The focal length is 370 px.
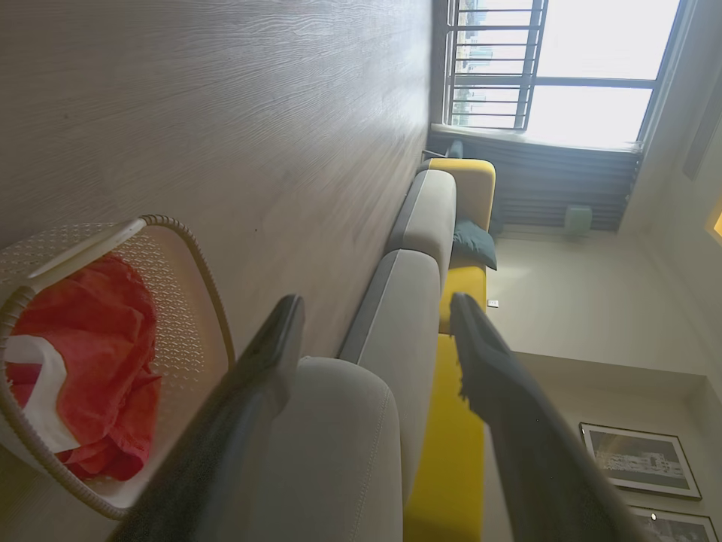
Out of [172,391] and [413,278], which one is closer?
[172,391]

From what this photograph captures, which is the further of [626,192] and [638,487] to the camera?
[626,192]

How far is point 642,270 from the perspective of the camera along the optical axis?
10.343ft

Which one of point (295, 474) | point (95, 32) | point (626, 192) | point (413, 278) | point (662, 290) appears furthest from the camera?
point (626, 192)

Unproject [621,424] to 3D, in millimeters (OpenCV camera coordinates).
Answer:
(1728, 1028, 2315)

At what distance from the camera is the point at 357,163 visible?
1.493 meters

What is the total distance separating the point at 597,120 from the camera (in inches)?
130.23

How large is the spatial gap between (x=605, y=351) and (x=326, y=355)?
2.154 meters

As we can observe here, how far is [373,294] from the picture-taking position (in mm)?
1729

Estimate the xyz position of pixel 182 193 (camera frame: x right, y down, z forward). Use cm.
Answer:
(-29.4, -12.9, 61.9)

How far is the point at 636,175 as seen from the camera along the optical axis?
3.291 metres

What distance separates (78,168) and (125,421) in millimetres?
303

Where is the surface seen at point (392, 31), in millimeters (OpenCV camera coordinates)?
(160, -1230, 1824)

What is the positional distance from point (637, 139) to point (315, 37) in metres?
3.646

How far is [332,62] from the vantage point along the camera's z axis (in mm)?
1143

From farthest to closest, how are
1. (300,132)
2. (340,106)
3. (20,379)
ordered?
1. (340,106)
2. (300,132)
3. (20,379)

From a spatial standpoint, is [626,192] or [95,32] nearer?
[95,32]

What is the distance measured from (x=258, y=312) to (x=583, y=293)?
2944 mm

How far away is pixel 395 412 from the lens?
79.3cm

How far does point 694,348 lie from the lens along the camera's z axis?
2.421m

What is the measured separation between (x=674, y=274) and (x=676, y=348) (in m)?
0.955

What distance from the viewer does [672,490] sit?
1975 millimetres

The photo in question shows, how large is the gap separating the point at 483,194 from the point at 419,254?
1.330m
